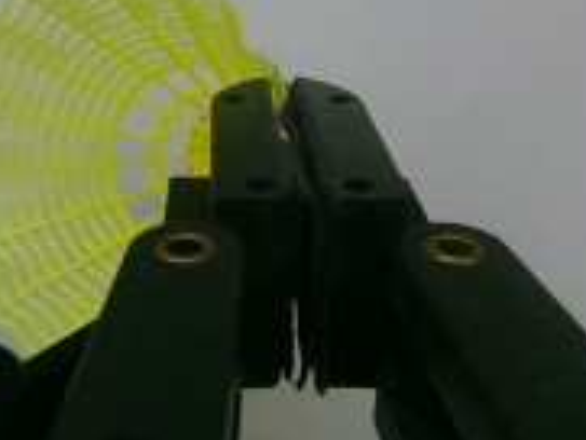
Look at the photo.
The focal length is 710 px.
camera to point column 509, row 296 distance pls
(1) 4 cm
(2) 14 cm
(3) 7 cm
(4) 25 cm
3

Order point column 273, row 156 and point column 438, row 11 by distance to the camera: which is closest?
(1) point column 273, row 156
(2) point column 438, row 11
1

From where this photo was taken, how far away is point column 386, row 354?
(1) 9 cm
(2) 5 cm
1

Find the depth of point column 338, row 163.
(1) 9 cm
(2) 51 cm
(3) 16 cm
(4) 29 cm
1

